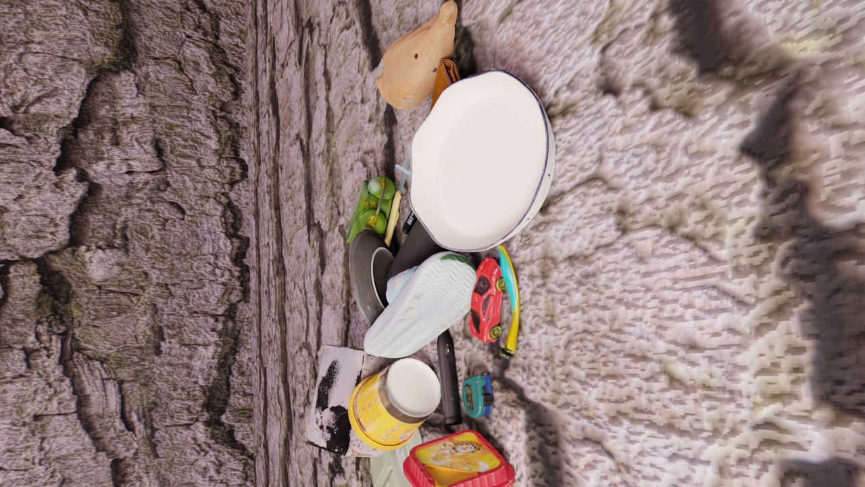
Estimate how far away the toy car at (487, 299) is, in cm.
77.3
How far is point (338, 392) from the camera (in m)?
1.050
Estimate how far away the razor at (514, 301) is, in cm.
72.7
